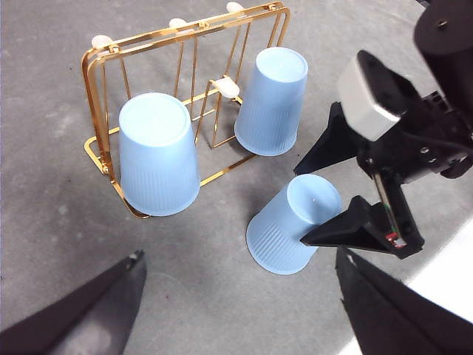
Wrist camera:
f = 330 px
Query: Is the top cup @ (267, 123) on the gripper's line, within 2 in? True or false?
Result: True.
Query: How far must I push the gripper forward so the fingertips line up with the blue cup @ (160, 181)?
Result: ~17.4 cm.
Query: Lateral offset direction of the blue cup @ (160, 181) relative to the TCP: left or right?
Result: Left.
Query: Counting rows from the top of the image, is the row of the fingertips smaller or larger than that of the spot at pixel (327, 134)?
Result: Larger.
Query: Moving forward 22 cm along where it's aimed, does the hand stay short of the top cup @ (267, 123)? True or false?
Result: True.
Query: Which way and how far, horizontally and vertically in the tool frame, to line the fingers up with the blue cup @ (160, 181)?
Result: 7.4 cm left, 3.7 cm down.
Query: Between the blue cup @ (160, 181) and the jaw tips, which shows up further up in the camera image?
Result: The blue cup @ (160, 181).
